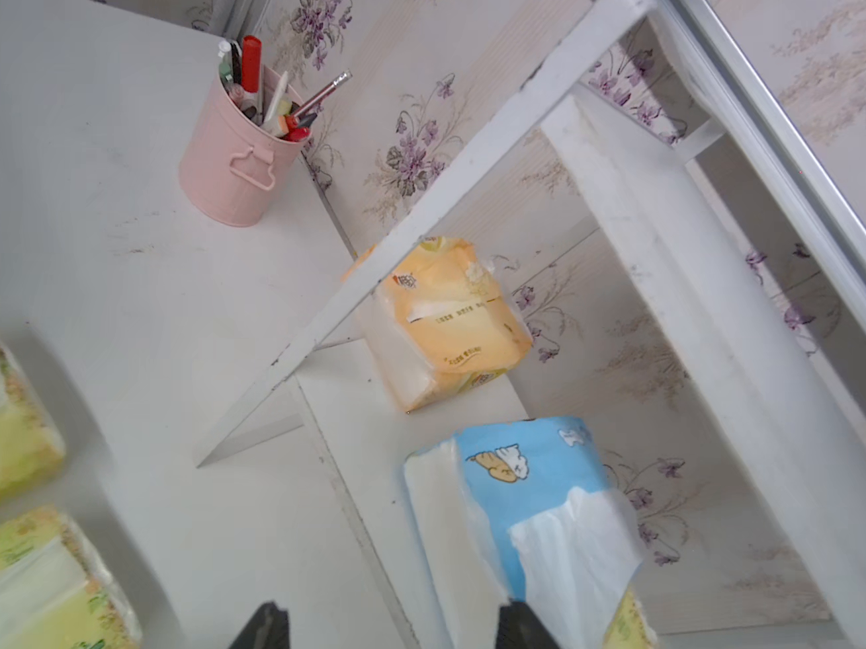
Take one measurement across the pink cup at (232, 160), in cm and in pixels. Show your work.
Real size ≈ 10.5 cm
Edge pixels: (205, 214), (252, 122)
Apparent size = sqrt((252 - 205)^2 + (214 - 122)^2) = 103 px
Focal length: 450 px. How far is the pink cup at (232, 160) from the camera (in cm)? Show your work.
Depth = focal length * real size / apparent size = 450 * 10.5 / 103 = 45.9 cm
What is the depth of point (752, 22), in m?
0.335
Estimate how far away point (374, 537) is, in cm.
23.3
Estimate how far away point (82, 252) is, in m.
0.363
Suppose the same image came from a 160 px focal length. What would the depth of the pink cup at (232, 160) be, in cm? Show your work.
Depth = focal length * real size / apparent size = 160 * 10.5 / 103 = 16.3 cm
